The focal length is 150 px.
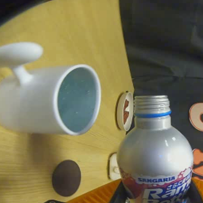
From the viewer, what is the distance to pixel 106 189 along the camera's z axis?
10.9cm

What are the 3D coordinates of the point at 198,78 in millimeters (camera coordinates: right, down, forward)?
(705, -236, 942)

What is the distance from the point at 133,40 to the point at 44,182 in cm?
90.2

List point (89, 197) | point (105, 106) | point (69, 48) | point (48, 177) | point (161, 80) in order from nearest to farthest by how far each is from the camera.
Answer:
1. point (89, 197)
2. point (48, 177)
3. point (69, 48)
4. point (105, 106)
5. point (161, 80)

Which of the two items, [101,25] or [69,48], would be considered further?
[101,25]

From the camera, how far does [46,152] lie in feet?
0.779

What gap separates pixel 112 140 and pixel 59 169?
36.2 centimetres

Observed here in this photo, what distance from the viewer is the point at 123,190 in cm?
11.5

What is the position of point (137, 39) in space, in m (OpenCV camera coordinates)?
(0.179, -0.444, 0.826)

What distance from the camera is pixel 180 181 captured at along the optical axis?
8.3 cm

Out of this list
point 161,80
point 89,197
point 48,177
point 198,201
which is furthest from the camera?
point 161,80

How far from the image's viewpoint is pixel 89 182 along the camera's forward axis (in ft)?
1.245

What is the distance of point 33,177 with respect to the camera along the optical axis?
192 millimetres

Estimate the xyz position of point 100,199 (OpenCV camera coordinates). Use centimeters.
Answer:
(-0.8, 8.4, 9.2)

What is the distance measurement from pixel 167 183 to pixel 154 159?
25mm

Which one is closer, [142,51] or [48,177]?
[48,177]

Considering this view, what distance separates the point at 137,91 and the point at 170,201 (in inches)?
40.62

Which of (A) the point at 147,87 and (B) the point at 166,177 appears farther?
(A) the point at 147,87

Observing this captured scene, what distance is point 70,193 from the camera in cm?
27.2

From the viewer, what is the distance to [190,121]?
0.813m

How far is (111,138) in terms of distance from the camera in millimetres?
587

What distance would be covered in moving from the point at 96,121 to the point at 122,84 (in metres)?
0.321

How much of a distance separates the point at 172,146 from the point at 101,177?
18.62 inches
